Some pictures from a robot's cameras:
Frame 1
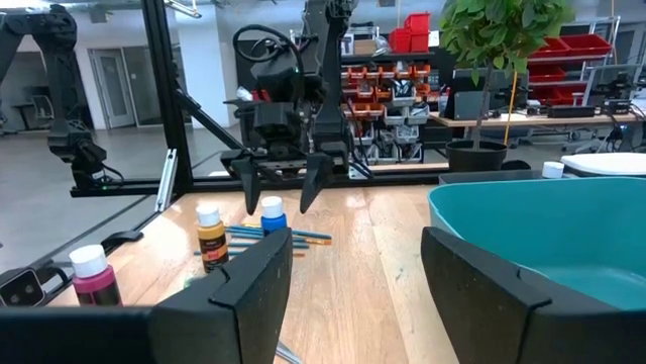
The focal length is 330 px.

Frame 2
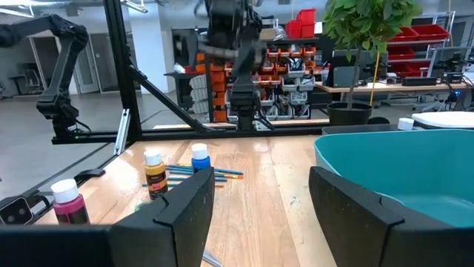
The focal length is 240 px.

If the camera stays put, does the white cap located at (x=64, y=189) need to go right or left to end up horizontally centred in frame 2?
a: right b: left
a
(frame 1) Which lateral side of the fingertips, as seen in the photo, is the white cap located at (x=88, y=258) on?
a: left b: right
a
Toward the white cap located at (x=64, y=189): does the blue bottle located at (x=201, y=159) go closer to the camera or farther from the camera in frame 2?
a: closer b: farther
a
